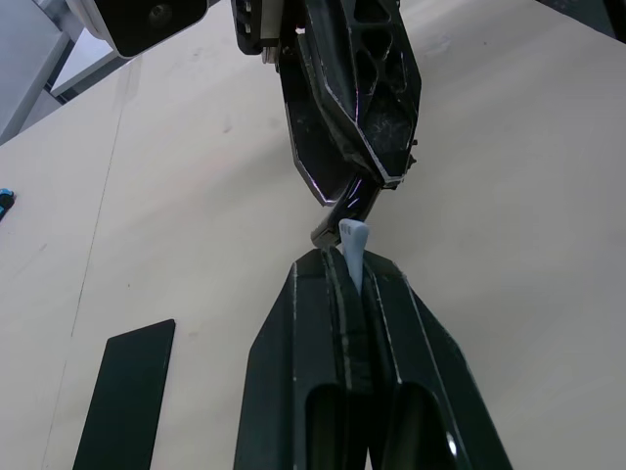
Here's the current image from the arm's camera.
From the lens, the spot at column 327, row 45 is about 9.7 centimeters away.
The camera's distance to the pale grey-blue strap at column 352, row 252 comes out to 8.1 centimeters.
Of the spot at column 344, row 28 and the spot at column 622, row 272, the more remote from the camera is the spot at column 622, row 272.
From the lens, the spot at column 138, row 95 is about 51.7 centimeters away.
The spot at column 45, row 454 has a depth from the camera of 22.2 centimeters.
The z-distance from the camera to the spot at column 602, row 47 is 21.4 centimeters.
